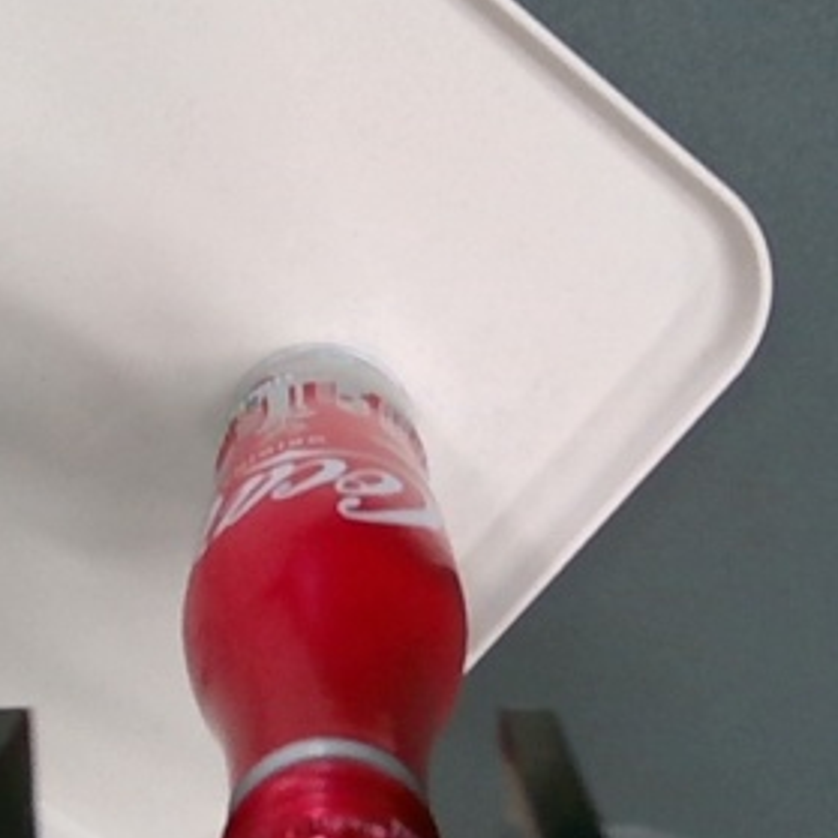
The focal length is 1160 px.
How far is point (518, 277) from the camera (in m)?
0.29
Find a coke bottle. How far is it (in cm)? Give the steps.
Pixel: (325, 662)
Opposite edges: (196, 698), (455, 698)
Size in pixels = 455 - 196 = 259 px
Actual size ~ 4.2 cm
Distance from the camera = focal length * actual size / size in pixels = 1160 * 4.2 / 259 = 18.8 cm
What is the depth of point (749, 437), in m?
0.31
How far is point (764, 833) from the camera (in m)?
0.34
